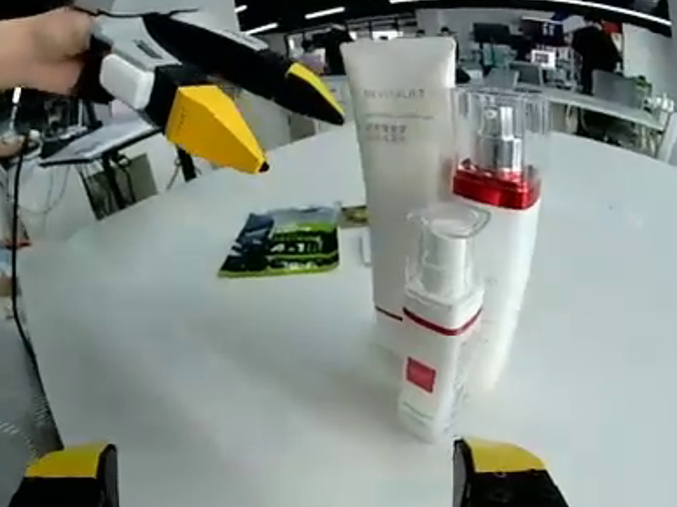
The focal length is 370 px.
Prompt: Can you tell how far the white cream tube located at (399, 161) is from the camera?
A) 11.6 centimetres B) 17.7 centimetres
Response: B

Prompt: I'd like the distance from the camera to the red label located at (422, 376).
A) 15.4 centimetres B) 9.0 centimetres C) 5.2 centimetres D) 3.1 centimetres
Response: A

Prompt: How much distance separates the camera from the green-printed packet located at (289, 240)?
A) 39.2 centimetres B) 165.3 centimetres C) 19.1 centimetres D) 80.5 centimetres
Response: A

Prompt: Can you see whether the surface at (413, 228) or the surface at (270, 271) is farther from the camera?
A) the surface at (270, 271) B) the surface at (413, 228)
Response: A

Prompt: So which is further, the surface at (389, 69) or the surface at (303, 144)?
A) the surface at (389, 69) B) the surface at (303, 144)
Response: B

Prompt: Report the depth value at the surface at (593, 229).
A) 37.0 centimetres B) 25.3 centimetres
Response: A

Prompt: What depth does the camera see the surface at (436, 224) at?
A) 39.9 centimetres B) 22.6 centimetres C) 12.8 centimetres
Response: C

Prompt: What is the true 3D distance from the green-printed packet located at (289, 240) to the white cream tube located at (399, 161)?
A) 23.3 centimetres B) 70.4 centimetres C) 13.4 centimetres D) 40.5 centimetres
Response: A

